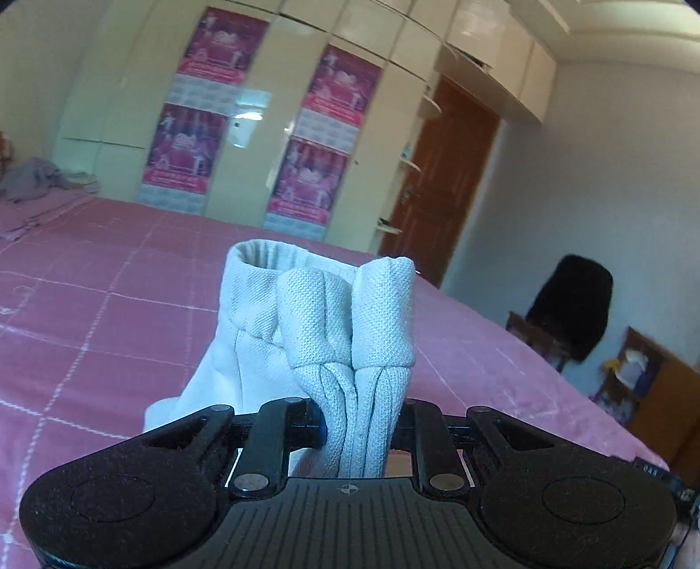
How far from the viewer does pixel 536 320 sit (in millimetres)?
2215

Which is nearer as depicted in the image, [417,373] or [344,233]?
[417,373]

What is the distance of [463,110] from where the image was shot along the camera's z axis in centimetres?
270.0

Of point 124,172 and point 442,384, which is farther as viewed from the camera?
point 124,172

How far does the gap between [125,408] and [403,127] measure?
86.54 inches

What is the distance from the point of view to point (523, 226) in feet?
8.88

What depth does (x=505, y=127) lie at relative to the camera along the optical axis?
295.3cm

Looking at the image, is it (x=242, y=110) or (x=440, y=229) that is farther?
(x=440, y=229)

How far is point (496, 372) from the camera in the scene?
0.72 m

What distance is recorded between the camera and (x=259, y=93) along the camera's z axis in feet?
5.26

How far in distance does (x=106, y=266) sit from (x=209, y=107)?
1.37m

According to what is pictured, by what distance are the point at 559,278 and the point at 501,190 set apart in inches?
46.05

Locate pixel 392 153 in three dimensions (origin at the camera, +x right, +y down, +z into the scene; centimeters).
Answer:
(28.1, -86.8, 209.4)

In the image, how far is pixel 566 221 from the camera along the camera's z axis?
232.4cm

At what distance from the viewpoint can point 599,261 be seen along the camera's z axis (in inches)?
79.75

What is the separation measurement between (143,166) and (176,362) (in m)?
1.59

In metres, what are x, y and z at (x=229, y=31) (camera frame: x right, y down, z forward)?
(-0.648, -1.403, 1.364)
